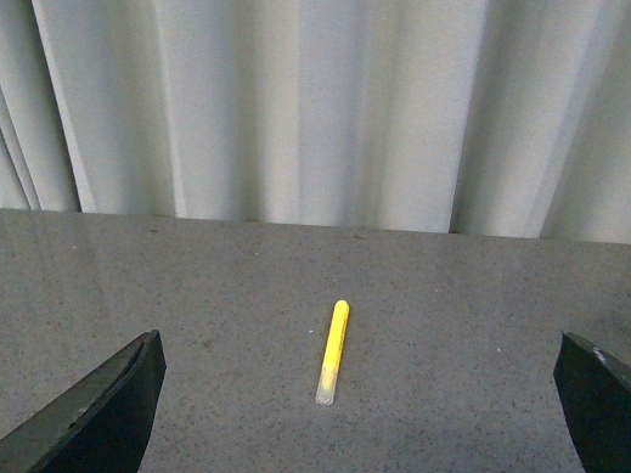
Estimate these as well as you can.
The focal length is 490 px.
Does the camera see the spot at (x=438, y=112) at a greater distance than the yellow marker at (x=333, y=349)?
yes
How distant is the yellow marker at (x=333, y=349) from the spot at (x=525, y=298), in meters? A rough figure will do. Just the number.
0.25
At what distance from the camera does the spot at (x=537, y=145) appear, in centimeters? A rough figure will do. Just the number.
61
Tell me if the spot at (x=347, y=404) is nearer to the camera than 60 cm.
yes
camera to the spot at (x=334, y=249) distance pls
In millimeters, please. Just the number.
637
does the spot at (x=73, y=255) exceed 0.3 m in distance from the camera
yes
